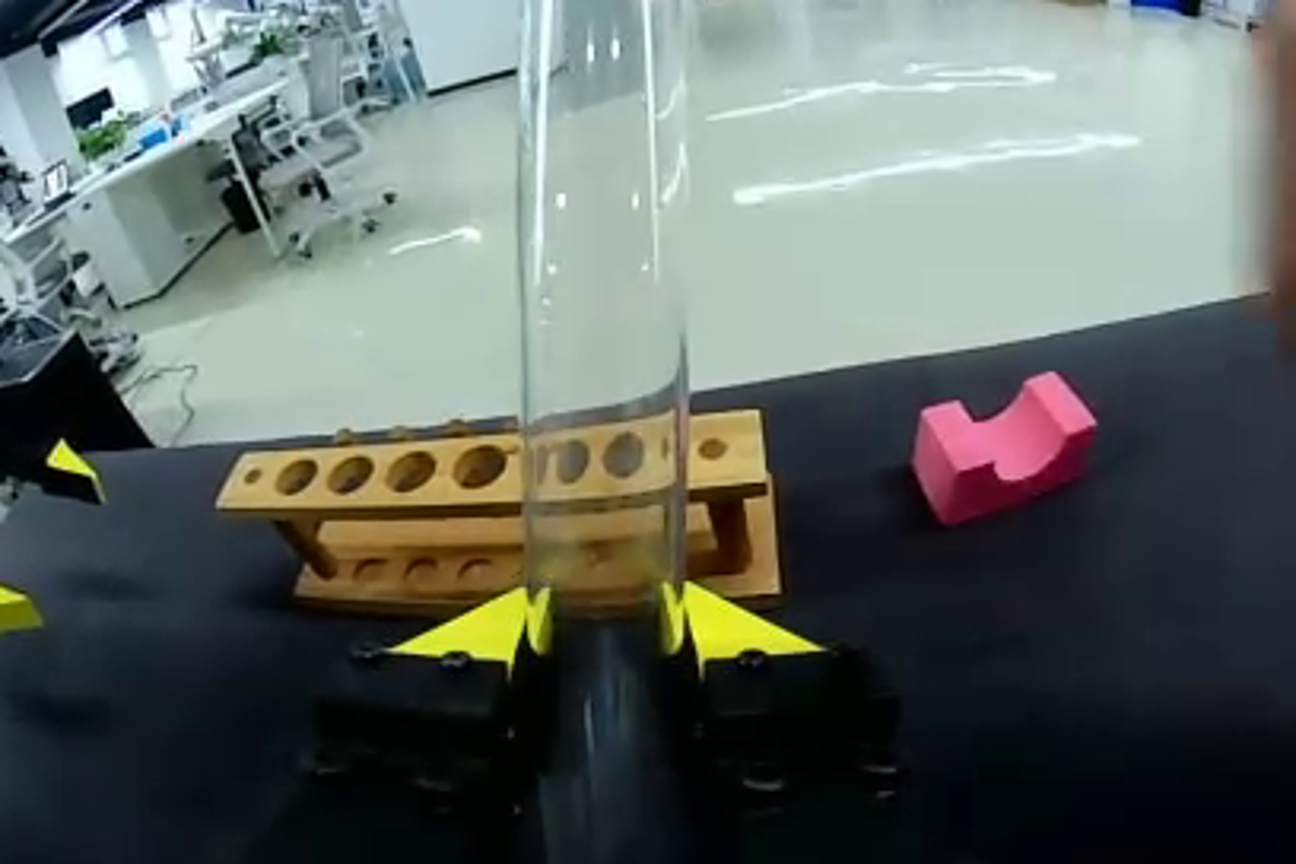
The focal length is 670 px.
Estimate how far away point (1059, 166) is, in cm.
220.3
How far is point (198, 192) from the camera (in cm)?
333.9
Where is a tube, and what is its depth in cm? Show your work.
Pixel: (608, 14)
Edge pixels: (525, 436), (684, 436)
Apparent size = 684 - 525 = 159 px
Actual size ≈ 2.3 cm
Depth = focal length × actual size / apparent size = 670 × 2.3 / 159 = 9.7 cm
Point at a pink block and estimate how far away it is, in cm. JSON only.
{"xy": [995, 465], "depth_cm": 25.3}
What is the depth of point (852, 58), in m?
3.506
